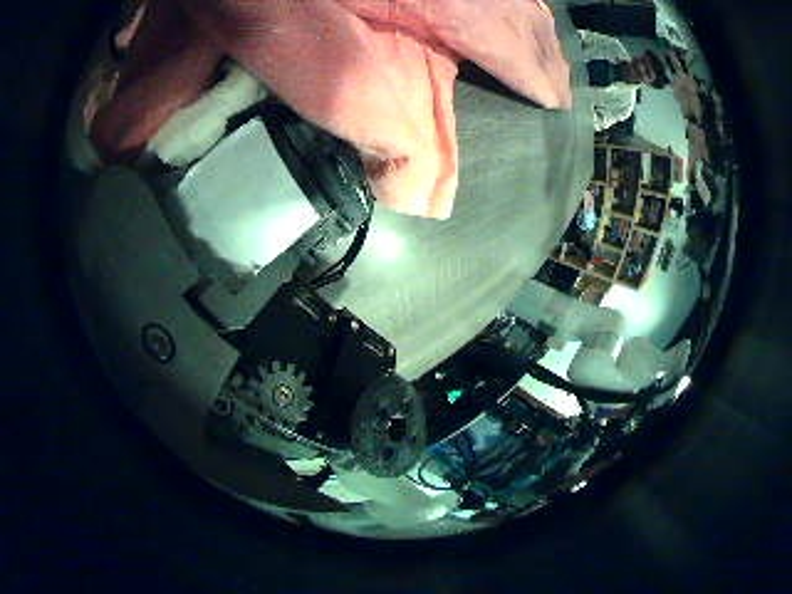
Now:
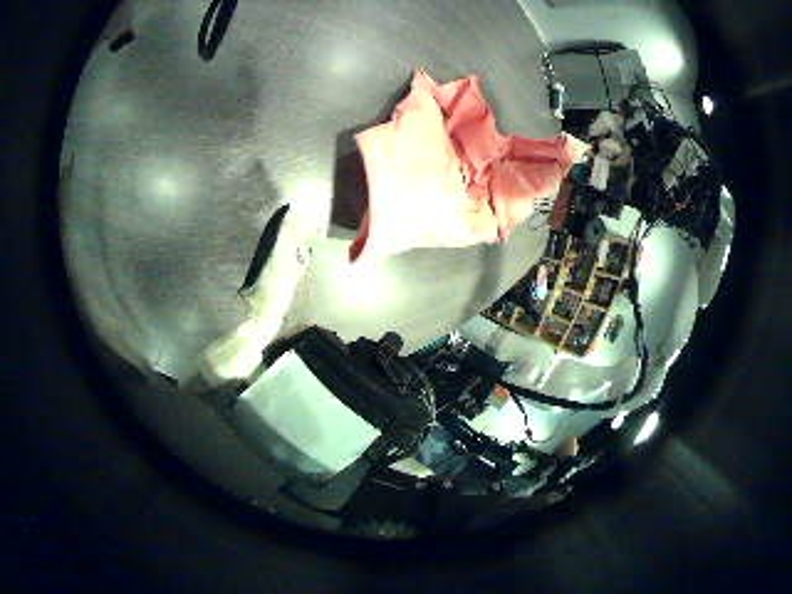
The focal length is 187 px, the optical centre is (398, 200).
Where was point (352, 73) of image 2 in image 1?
out of view
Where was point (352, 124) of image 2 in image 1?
out of view
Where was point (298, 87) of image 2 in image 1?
out of view
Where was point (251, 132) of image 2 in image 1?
out of view
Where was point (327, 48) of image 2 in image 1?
out of view
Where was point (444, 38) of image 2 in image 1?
out of view
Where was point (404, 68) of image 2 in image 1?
out of view
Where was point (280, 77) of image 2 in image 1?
out of view
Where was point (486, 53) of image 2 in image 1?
out of view
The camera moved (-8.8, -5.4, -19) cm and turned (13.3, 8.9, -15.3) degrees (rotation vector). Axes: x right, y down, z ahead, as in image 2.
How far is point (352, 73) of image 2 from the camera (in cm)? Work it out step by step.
Match in image 1: out of view, so can't triangulate
Depth by eye: about 17.5 cm
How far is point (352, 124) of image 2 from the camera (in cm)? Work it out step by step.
Match in image 1: out of view, so can't triangulate
Depth by eye: about 18.6 cm
